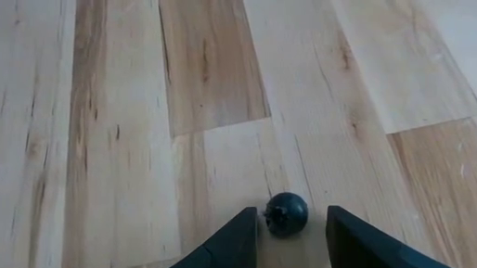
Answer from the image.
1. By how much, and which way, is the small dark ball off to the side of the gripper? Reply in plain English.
Approximately 4 mm left.
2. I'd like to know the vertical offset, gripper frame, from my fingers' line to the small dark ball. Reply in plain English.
Just 5 mm up.
